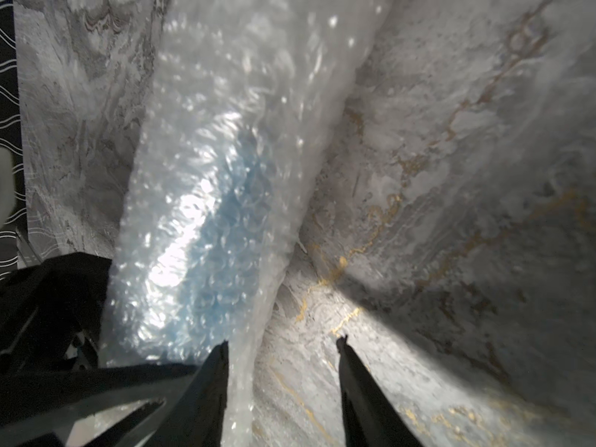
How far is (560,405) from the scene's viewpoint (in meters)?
0.086

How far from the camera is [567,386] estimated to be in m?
0.085

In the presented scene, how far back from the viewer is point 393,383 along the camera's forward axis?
0.114 metres

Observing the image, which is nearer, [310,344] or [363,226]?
[363,226]

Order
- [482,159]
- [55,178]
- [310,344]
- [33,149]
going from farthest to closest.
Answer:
[33,149]
[55,178]
[310,344]
[482,159]

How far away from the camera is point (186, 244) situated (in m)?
0.097

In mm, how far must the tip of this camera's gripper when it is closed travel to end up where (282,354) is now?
53

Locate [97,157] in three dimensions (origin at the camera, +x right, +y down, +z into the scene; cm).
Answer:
(-20.0, -6.2, 24.0)

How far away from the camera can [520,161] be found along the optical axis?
0.276 feet

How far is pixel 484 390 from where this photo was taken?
3.81 inches

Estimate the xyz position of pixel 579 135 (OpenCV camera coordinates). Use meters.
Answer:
(0.082, -0.024, 0.077)

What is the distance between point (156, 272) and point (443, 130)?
123 millimetres

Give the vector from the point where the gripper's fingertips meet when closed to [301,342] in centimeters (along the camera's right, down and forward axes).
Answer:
(0.5, 1.0, 4.1)

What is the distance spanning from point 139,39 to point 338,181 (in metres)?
0.188

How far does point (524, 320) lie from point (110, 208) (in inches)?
11.92

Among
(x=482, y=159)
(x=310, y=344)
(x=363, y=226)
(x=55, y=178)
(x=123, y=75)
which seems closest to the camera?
(x=482, y=159)

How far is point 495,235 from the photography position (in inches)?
3.52

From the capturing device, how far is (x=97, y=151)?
238mm

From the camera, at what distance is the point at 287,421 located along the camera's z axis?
148 mm

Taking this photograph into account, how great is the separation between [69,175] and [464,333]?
39.9cm

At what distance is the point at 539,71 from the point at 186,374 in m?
0.162

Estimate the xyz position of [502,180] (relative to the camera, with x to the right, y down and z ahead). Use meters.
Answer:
(0.068, -0.014, 0.087)

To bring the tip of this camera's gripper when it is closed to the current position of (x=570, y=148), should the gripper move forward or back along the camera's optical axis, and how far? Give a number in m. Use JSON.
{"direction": "back", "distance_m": 0.018}

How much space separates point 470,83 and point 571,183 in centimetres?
4.2

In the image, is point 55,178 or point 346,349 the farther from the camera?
point 55,178

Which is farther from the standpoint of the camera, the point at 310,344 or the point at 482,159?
the point at 310,344

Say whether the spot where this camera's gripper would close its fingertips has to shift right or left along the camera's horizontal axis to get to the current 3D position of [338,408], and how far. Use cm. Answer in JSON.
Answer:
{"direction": "right", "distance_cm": 2.4}
